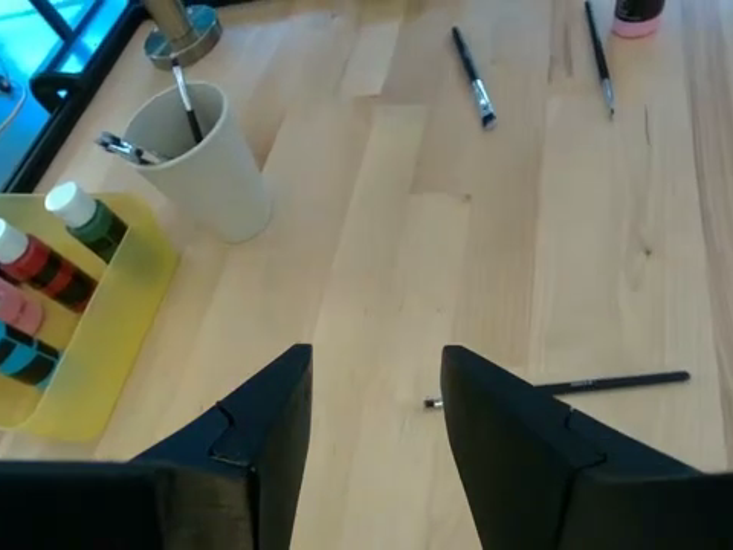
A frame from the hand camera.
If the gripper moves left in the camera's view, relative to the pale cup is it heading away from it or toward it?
toward it
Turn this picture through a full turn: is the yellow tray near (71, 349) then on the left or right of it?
left
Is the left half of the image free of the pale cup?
no
